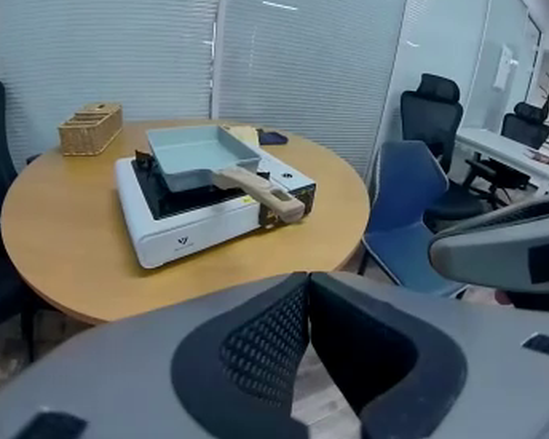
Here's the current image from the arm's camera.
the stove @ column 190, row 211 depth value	34.0 centimetres
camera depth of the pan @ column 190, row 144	45.4 centimetres
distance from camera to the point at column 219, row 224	36.2 centimetres
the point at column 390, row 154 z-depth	80.8 centimetres
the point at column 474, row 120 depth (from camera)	169.3 centimetres
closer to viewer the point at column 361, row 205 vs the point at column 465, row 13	The point at column 361, row 205
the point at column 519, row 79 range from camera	162.0 centimetres
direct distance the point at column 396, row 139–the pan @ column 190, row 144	151.5 centimetres
